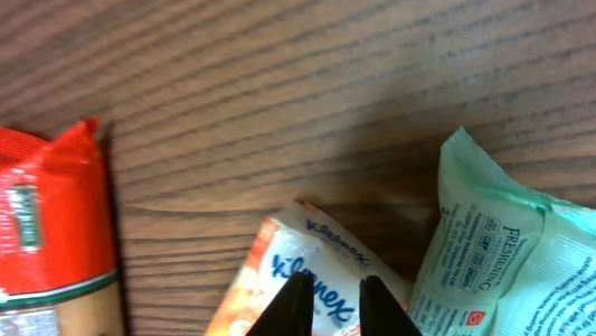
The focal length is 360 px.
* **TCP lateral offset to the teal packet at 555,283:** right by 58 millimeters
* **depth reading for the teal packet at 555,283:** 96 millimeters
